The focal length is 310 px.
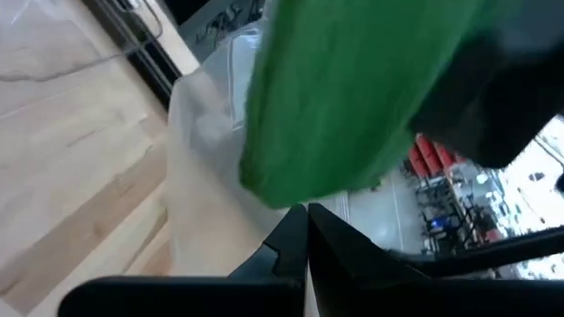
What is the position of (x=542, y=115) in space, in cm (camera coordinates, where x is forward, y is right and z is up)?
(10.3, 8.7, 1.4)

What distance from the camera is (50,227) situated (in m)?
0.30

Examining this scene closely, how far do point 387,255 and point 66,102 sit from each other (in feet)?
1.38

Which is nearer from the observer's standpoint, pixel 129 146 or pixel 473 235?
pixel 129 146

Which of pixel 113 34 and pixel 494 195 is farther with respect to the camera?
pixel 494 195

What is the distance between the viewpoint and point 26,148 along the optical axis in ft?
1.01

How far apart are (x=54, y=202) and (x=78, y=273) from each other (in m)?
0.08

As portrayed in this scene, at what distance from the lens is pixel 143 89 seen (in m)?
0.48

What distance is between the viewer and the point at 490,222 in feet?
13.65

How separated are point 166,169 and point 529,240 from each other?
579mm

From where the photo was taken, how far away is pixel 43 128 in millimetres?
331

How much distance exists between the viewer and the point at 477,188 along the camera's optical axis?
4.33 m

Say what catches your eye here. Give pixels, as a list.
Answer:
- plastic bag (207, 181)

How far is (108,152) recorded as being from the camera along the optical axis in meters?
0.39

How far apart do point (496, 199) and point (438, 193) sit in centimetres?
72.6

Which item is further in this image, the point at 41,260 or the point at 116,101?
the point at 116,101

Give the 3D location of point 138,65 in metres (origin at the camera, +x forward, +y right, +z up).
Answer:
(0.491, -0.229, 0.149)

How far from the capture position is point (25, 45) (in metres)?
0.35
